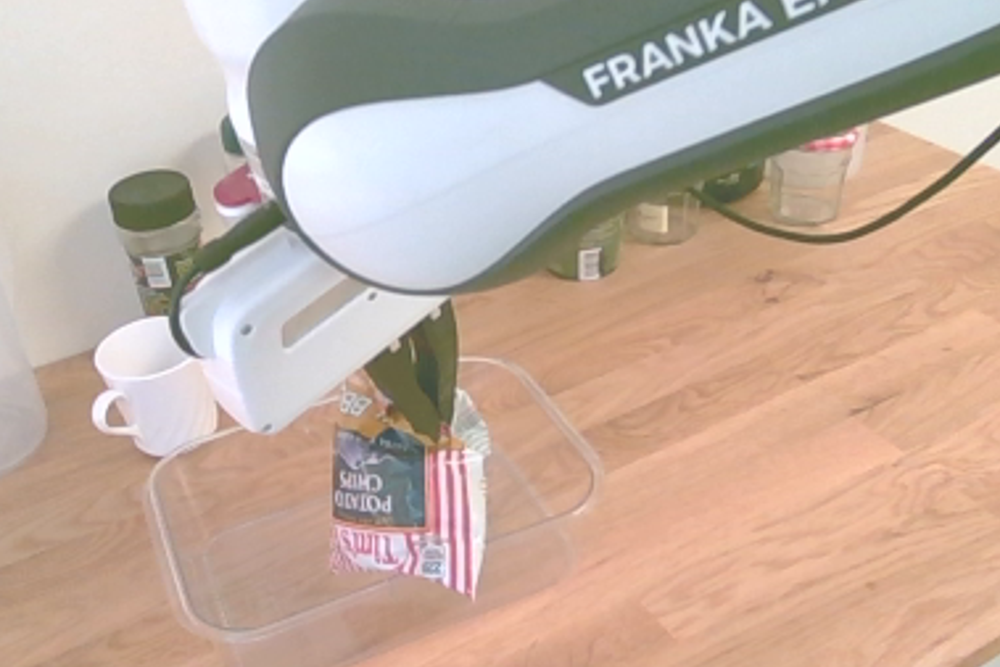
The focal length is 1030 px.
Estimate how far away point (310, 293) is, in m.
0.445
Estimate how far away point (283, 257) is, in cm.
43.4
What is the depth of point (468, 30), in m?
0.249
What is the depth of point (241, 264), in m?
0.429
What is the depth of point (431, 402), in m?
0.557
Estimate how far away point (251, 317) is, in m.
0.428
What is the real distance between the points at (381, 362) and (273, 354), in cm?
8.4
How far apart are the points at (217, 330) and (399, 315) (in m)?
0.096
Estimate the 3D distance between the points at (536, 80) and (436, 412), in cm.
33.1
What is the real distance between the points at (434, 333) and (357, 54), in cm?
27.5
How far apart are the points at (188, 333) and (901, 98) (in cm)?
29.4
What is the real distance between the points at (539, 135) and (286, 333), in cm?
21.9
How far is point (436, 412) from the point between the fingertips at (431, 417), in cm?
2.0
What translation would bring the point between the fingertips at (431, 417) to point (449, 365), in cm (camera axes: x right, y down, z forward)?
1.1, -3.0, -3.3
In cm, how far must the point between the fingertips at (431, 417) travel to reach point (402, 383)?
5.8
